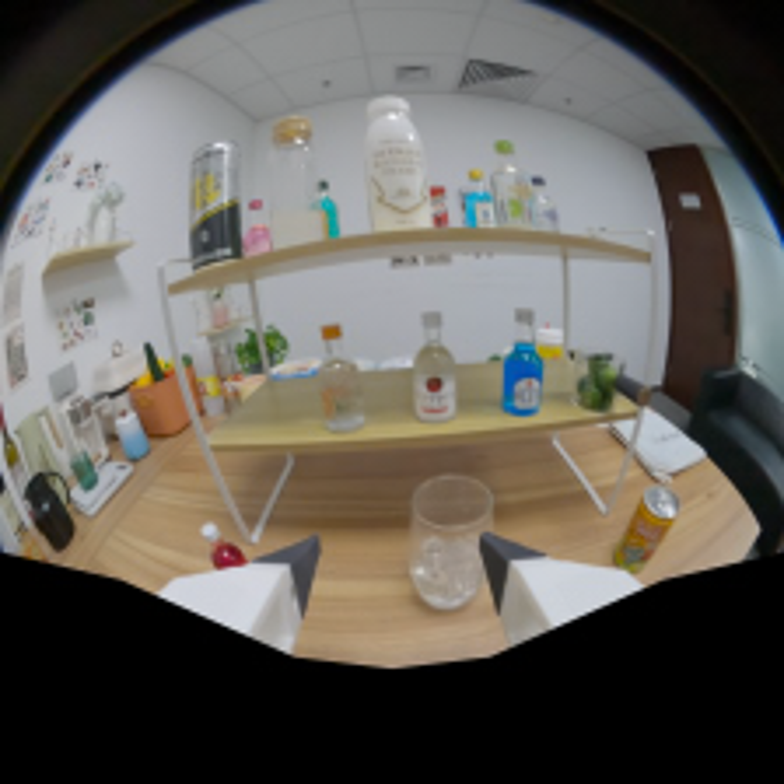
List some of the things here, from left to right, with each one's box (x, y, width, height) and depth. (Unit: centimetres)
1. orange container: [130, 374, 59, 64], 60.4 cm
2. two-tier wooden shelf: [158, 228, 493, 314], 33.3 cm
3. black tall can: [189, 140, 53, 130], 21.1 cm
4. small red bottle: [203, 522, 45, 48], 24.4 cm
5. clear liquor bottle: [318, 326, 46, 104], 26.3 cm
6. blue glass bottle: [318, 182, 22, 56], 30.5 cm
7. white bottle: [364, 94, 70, 137], 18.7 cm
8. clear drinking glass: [410, 476, 84, 133], 25.6 cm
9. clear liquor bottle: [413, 312, 45, 112], 26.7 cm
10. blue glass bottle: [466, 168, 31, 60], 29.2 cm
11. clear liquor bottle: [490, 140, 42, 88], 20.0 cm
12. blue glass bottle: [500, 308, 42, 108], 25.7 cm
13. white bottle: [532, 175, 28, 56], 28.6 cm

